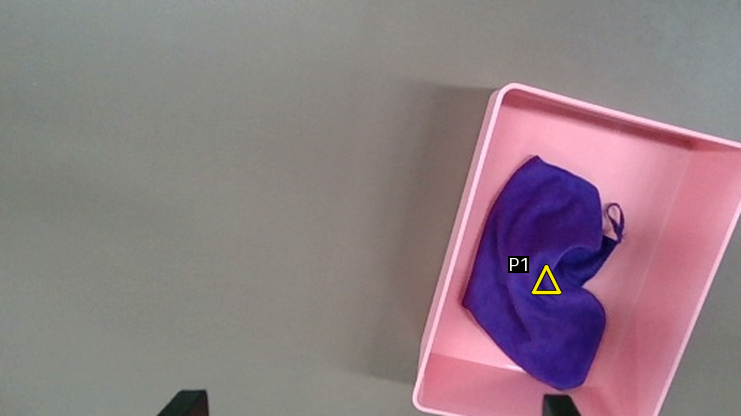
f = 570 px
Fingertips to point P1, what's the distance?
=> 17.1 inches
